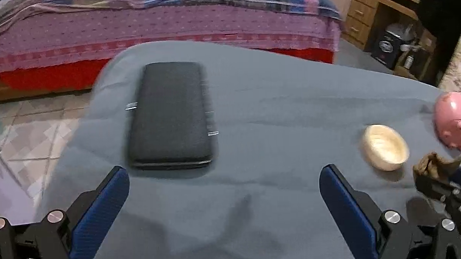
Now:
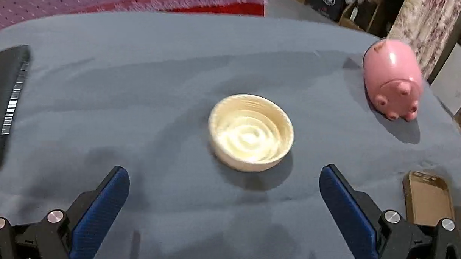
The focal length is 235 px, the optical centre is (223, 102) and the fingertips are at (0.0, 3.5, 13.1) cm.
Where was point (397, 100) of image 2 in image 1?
[456, 134]
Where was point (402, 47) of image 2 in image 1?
[459, 97]
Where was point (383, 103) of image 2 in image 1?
[447, 136]
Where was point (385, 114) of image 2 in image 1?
[447, 144]
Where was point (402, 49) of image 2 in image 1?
[459, 99]
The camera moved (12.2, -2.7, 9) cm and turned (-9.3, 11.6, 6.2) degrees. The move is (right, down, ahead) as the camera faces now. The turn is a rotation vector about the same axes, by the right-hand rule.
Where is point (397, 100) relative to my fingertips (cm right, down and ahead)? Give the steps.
Match in image 1: (456, 134)
Lens distortion: too large to triangulate
Estimated depth: about 19.7 cm
Right of the camera: about 18.5 cm
Down from the camera: about -0.3 cm
From the fingertips = (right, down, depth) - fingertips = (18.5, -0.3, 19.7) - (0.0, 3.5, 13.1) = (18.5, -3.8, 6.6) cm
Is that point where the fingertips would close? no
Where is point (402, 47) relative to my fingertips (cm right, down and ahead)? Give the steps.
Match in image 1: (459, 97)
Lens distortion: too large to triangulate
Estimated depth: about 20.5 cm
Right of the camera: about 20.6 cm
Down from the camera: about -6.4 cm
From the fingertips = (right, down, depth) - fingertips = (20.6, -6.4, 20.5) - (0.0, 3.5, 13.1) = (20.6, -9.9, 7.4) cm
Is that point where the fingertips would close? no
